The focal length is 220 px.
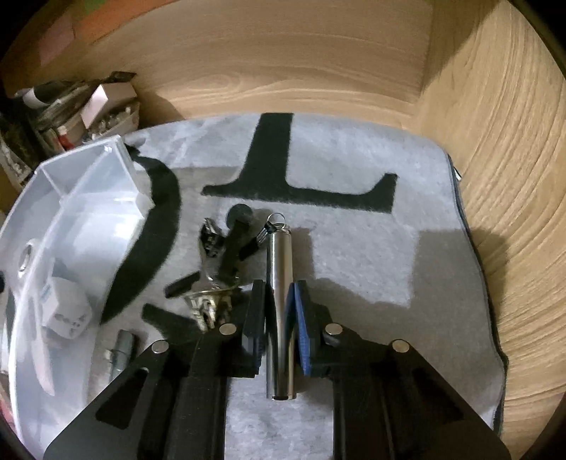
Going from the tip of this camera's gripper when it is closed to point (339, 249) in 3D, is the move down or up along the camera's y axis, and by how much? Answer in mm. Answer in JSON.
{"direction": "up", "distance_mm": 27}

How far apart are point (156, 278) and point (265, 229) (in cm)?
8.6

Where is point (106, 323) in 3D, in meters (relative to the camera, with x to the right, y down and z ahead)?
(-0.125, 0.065, 0.114)

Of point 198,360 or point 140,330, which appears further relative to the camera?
point 140,330

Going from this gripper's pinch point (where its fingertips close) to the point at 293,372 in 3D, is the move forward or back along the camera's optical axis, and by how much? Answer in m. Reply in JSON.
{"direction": "back", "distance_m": 0.035}

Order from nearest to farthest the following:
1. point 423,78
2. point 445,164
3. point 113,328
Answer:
1. point 113,328
2. point 445,164
3. point 423,78

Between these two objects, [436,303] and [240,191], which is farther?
[240,191]

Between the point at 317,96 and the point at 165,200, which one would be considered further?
the point at 317,96

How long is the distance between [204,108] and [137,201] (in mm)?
203

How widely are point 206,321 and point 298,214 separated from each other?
100 mm

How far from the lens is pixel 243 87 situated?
0.253 metres

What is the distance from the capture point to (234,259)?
0.129 metres

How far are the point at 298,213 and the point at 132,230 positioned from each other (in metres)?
0.142

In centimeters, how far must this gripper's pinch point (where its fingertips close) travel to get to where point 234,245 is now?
4.1

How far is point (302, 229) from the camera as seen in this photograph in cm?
15.6

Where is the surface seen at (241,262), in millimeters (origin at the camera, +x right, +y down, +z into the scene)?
(-24, 18, 143)

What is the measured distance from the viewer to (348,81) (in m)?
0.227

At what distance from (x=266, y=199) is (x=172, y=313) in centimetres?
11.0

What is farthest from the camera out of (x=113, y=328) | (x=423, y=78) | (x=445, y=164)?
(x=423, y=78)

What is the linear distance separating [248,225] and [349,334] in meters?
0.096

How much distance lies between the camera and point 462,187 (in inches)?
6.04

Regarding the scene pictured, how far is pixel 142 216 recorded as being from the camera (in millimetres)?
167

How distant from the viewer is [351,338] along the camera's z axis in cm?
7.2

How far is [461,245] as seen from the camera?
0.448 feet

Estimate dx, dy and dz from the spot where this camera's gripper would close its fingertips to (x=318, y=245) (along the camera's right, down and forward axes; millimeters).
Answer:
(27, -29, 18)

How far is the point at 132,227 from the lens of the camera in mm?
162

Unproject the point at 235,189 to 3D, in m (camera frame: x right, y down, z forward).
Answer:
(-0.035, -0.039, 0.181)
